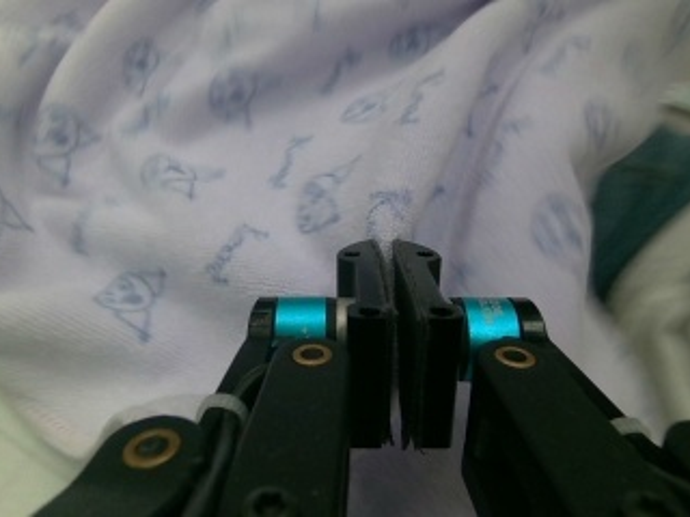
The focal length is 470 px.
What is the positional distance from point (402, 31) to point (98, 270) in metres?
0.134

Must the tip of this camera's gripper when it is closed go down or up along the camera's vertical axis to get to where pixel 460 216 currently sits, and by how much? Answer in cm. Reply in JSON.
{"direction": "up", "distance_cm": 2.0}

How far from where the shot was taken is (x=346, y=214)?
132mm

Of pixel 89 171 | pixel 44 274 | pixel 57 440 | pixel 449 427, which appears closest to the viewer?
pixel 449 427

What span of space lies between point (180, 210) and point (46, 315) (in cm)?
4.6

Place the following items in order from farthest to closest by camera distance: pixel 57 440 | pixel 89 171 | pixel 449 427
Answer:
pixel 89 171 > pixel 57 440 > pixel 449 427

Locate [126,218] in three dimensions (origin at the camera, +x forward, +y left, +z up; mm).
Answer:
(142, 67, 12)

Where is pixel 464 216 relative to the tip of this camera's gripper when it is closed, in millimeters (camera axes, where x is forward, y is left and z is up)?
(24, -27, 20)

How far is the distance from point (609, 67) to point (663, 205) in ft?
0.521

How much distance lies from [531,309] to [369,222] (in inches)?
2.02

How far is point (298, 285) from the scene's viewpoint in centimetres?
12.1

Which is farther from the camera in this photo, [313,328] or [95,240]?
[95,240]

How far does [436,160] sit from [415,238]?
0.024 meters

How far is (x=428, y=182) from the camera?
13.0cm

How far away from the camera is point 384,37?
173 mm

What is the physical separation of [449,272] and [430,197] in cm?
2.2

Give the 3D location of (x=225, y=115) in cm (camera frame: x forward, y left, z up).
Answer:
(16.8, 4.3, 5.2)

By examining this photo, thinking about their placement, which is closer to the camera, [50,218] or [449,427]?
[449,427]

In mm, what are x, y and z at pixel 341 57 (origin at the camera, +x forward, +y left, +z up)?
(172, 1, 74)

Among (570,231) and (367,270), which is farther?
(570,231)

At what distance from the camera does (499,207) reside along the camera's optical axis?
13.2cm

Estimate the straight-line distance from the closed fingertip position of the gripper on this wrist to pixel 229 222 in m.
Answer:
0.052

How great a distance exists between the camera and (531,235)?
0.126 metres

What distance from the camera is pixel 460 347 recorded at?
0.081 metres

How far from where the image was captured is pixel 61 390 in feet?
0.373

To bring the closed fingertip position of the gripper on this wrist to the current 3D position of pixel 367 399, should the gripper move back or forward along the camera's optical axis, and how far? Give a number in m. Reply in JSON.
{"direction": "back", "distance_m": 0.032}

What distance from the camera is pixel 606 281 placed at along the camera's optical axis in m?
0.256
